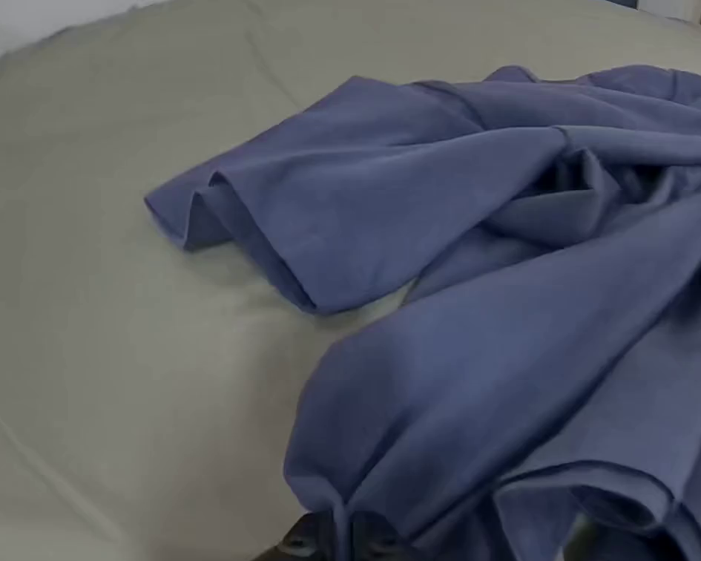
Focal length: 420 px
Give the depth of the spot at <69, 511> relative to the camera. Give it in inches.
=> About 4.4 inches.
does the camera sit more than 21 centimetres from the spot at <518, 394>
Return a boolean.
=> False
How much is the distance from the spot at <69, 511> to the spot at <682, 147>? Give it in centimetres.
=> Roughly 36.2 centimetres.
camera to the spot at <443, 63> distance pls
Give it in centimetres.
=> Roughly 32.6 centimetres.
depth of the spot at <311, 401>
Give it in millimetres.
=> It's about 125 millimetres away.
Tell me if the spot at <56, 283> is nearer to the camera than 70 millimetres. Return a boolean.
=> False
